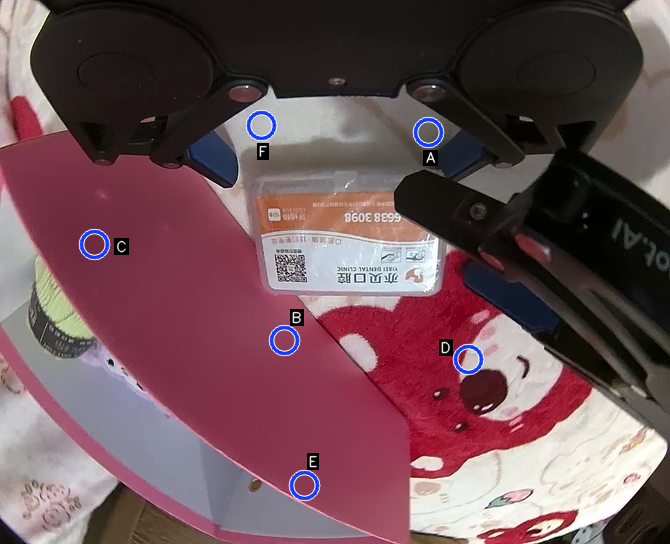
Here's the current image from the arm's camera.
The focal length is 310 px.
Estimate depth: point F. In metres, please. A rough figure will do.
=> Roughly 0.14 metres.
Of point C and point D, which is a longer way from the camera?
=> Probably point D.
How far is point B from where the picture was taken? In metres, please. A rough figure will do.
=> The depth is 0.15 metres.
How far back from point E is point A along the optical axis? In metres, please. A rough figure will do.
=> About 0.03 metres.
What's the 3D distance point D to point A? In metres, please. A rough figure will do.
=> Around 0.14 metres.
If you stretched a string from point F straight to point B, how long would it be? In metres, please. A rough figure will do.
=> Estimated: 0.11 metres.
